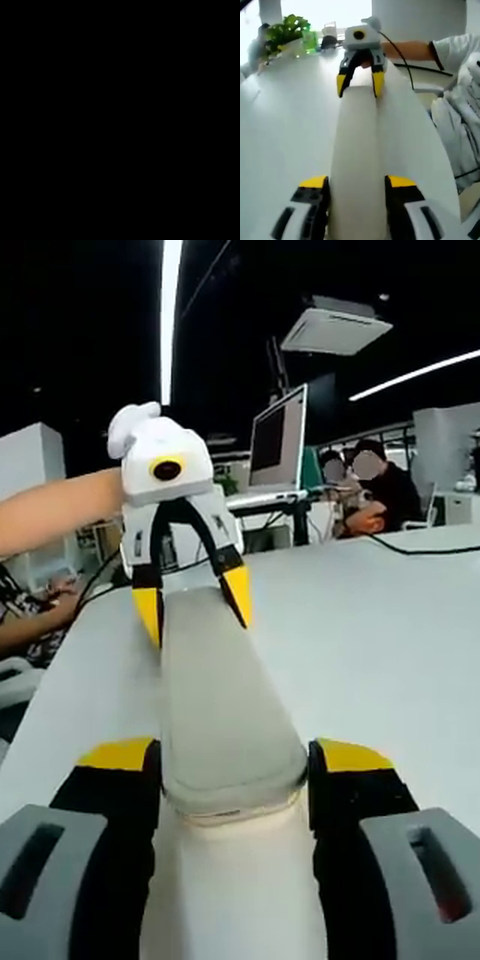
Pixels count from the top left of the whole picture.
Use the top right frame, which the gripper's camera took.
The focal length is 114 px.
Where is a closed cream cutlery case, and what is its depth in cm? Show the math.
Position in the image: (357, 155)
Edges: (331, 165), (380, 165)
Size in the image = 380 - 331 = 49 px
Actual size ≈ 5.2 cm
Distance from the camera = focal length × actual size / size in the image = 114 × 5.2 / 49 = 12.1 cm
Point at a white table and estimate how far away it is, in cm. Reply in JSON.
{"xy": [273, 139], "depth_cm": 18.6}
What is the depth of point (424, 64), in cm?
196.9
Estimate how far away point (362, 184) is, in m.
0.099
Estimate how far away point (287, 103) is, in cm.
25.8
